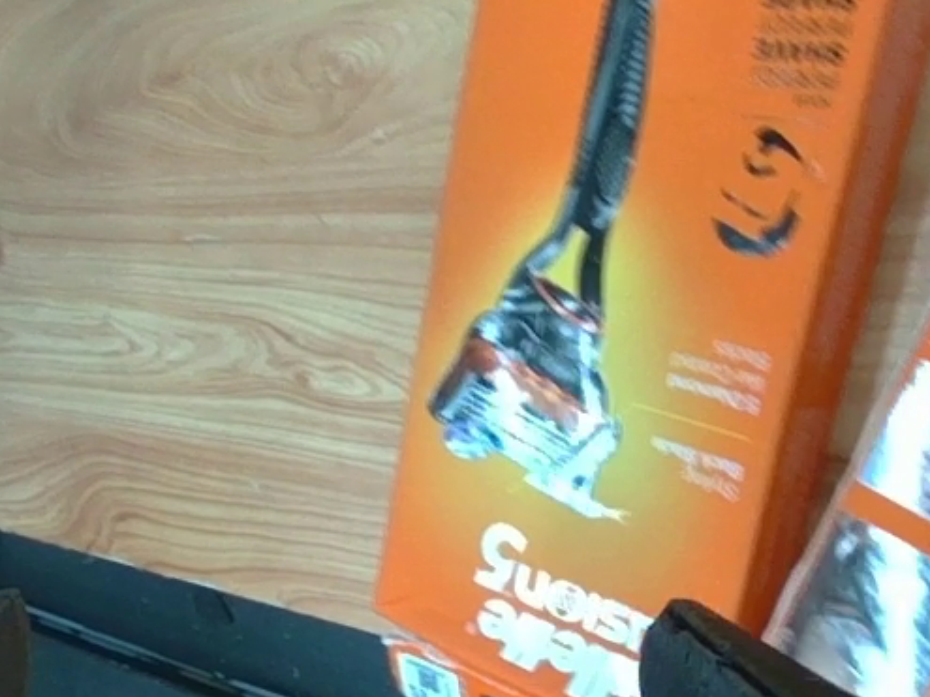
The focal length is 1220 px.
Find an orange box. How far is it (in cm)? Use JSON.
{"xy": [692, 77], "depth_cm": 25.6}
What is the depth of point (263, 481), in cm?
39.4
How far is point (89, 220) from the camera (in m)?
0.448
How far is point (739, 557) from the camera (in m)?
0.257
